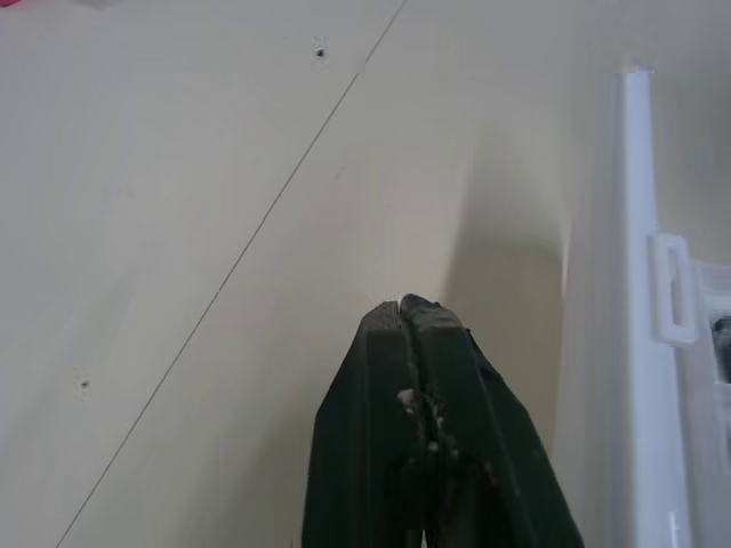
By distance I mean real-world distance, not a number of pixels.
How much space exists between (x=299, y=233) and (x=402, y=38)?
0.637 feet

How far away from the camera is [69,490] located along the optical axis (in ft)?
0.55

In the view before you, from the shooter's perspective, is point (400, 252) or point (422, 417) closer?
point (422, 417)

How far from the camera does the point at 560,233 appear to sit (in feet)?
0.75

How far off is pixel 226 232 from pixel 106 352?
7.8 cm

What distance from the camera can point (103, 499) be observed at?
16.6 centimetres

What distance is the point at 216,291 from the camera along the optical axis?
8.37 inches

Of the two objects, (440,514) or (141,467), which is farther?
(141,467)

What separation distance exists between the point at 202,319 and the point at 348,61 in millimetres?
212

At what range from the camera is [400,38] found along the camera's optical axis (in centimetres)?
33.1

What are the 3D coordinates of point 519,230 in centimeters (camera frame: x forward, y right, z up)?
(23.2, 7.9, 2.3)

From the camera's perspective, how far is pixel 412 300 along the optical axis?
87 millimetres

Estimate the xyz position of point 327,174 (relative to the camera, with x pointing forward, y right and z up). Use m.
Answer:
(0.254, -0.022, 0.057)

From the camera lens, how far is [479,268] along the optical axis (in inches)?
8.63

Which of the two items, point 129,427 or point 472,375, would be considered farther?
point 129,427

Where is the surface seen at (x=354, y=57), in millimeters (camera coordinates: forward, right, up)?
(317, -8, 154)

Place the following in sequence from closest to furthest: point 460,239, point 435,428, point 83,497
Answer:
point 435,428, point 83,497, point 460,239

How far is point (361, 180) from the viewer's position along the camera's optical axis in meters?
0.25

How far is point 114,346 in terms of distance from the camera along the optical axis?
0.645 feet

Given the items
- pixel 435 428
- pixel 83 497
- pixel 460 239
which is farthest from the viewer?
pixel 460 239

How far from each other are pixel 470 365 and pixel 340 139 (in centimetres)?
22.6

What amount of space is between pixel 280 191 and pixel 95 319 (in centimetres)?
11.0
